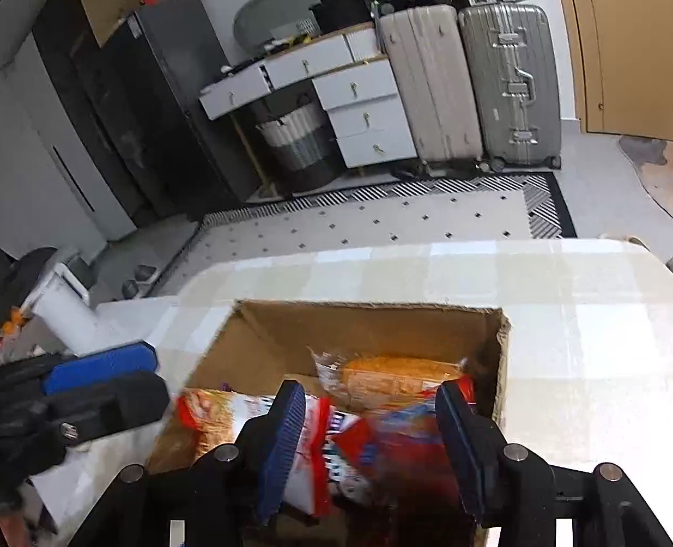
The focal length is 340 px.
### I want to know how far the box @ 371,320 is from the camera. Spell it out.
Twenty centimetres.

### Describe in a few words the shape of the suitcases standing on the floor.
Upright rectangles with rounded corners

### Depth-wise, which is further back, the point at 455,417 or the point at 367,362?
The point at 367,362.

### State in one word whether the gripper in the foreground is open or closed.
Open

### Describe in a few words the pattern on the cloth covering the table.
Pale beige and white checks

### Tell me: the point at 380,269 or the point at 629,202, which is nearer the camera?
The point at 380,269.

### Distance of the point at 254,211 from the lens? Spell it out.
One hundred ninety-one centimetres.

